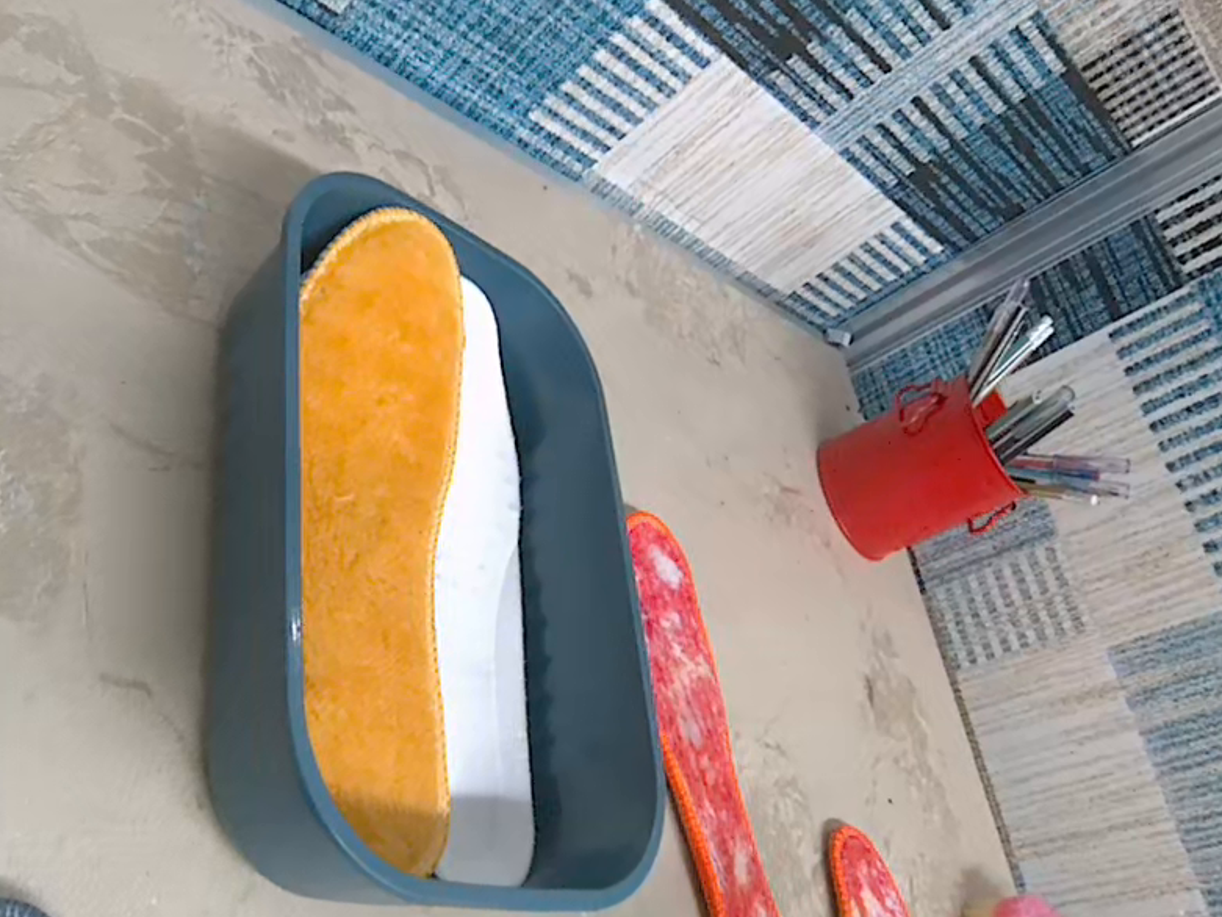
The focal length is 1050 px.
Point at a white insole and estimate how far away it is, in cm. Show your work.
Position in the image: (479, 604)
Opposite edges: (481, 291), (485, 883)
Size in pixels = sqrt((485 - 481)**2 + (883 - 291)**2) = 592 px
Actual size ~ 21.9 cm
Depth = focal length * actual size / size in pixels = 1050 * 21.9 / 592 = 38.8 cm
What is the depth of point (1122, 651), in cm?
75.5
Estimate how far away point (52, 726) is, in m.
0.298
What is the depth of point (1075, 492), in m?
0.707
